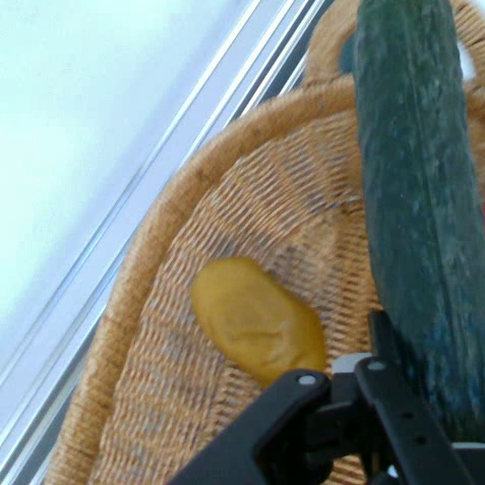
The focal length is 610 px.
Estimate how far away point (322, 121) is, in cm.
35.8
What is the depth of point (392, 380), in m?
0.125
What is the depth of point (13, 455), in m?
0.416
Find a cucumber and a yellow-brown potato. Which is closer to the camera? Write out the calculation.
Cucumber: pixel (428, 243), depth ≈ 15.3 cm
Yellow-brown potato: pixel (258, 322), depth ≈ 31.9 cm
Depths: 15.3 < 31.9
Closer to the camera: cucumber
